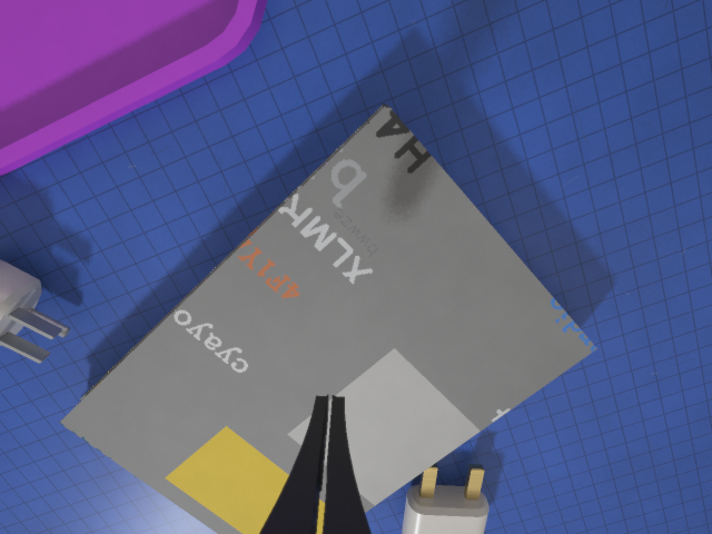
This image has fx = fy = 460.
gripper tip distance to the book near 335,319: 4.1cm
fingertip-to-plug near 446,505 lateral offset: right by 5.1cm
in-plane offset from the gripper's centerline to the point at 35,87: left by 10.5cm and up by 9.8cm
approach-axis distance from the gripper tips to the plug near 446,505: 4.6cm
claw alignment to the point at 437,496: right by 4.8cm and down by 8.6cm
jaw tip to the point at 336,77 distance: 11.4cm
